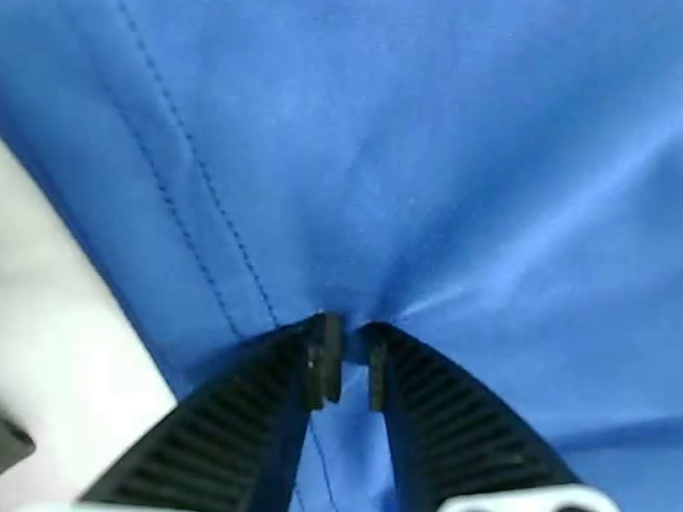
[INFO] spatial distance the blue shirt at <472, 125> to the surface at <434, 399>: 5.2 cm
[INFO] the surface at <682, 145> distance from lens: 11.6 cm
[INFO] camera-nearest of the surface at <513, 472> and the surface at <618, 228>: the surface at <513, 472>
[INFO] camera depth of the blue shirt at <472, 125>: 11.4 cm
